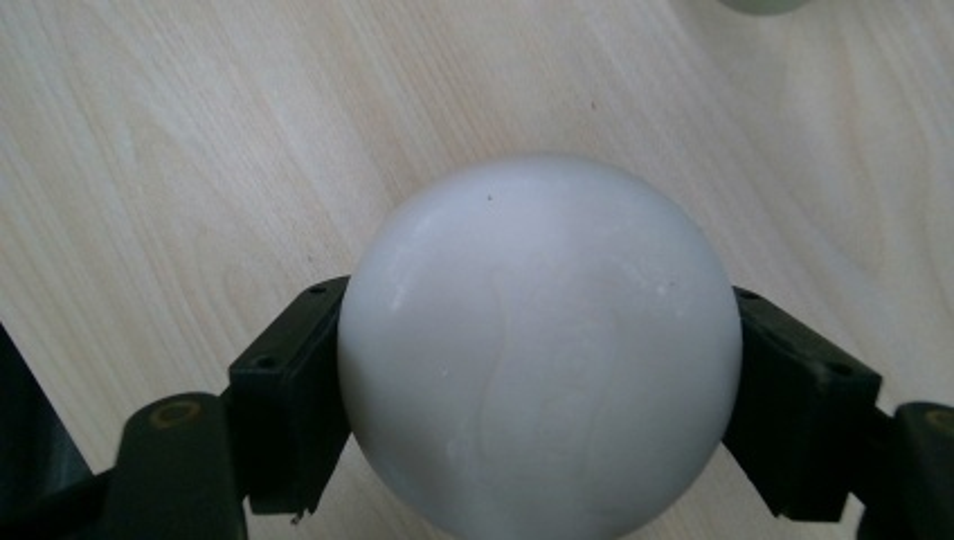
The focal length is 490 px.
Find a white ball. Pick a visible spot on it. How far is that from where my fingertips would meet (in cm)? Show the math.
Where the fingertips would meet: at (514, 298), depth ≈ 11.2 cm
White ball: at (541, 334), depth ≈ 6.8 cm
Forward = object depth - fingertip depth = 6.8 - 11.2 = -4.4 cm
Right of the fingertips ≈ 0.0 cm
Down from the fingertips ≈ 0.2 cm
Total distance = √(forward² + right² + down²) = √((-4.4)² + 0.0² + 0.2²) = 4.4 cm
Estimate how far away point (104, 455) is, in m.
0.153
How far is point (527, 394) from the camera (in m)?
0.069
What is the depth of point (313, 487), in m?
0.074
